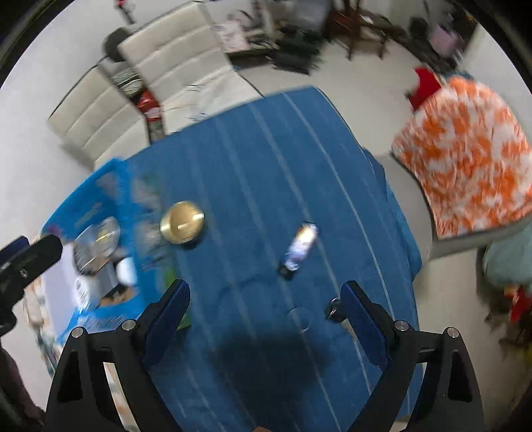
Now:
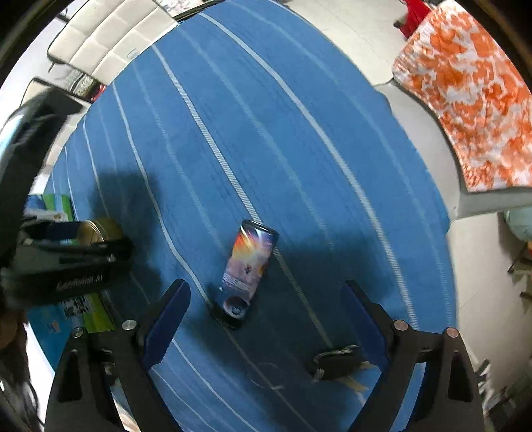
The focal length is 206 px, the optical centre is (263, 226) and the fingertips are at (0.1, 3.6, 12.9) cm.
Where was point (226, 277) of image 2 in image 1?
[291, 247]
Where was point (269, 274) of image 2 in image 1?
[313, 250]
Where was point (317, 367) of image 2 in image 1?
[332, 309]
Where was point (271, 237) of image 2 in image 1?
[317, 229]
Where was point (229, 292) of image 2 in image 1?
[292, 255]
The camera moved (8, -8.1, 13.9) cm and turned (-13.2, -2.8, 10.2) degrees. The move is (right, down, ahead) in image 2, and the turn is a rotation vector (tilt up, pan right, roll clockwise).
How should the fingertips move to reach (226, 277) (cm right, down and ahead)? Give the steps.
Match in image 1: (291, 247)
Lens distortion: small
With the camera's turn undone = (291, 247) rotated by (13.2, 2.8, -10.2) degrees = (301, 193)
Shift in y = 193 − 277 = -84 px
Pixels from centre = 193 − 226 = -33 px
Depth = (focal length × move down − pixels from centre × move ahead) ÷ shift = (206 × (-8.1) − (-33) × 13.9) ÷ (-84) = (-1668.6 − (-458.7)) ÷ (-84) = -1209.9 ÷ (-84) = 14.4 cm
Right of the camera ≈ -2.7 cm
Down from the camera ≈ 3.7 cm
From the fingertips = (right, down, depth) − fingertips = (-2.7, 3.7, 14.4) − (0.1, 3.6, 12.9) = (-2.8, 0.1, 1.5) cm
Between the fingers? maybe
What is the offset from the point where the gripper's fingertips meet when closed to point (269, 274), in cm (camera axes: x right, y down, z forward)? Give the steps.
Match in image 1: (313, 250)
Lens distortion: small
With the camera's turn undone = (313, 250) rotated by (13.2, 2.8, -10.2) degrees = (323, 192)
Shift in y = 192 − 274 = -82 px
Pixels from centre = 192 − 226 = -34 px
Depth = (focal length × move down − pixels from centre × move ahead) ÷ shift = (206 × (-8.1) − (-34) × 13.9) ÷ (-82) = (-1668.6 − (-472.6)) ÷ (-82) = -1196 ÷ (-82) = 14.6 cm
Right of the camera = (x − centre x) × depth ÷ focal length = (269 − 263) × 14.6 ÷ 206 = 0.4 cm
Down from the camera = (y − centre y) × depth ÷ focal length = (274 − 226) × 14.6 ÷ 206 = 3.4 cm
From the fingertips = (right, down, depth) − fingertips = (0.4, 3.4, 14.6) − (0.1, 3.6, 12.9) = (0.3, -0.2, 1.7) cm
Between the fingers? no
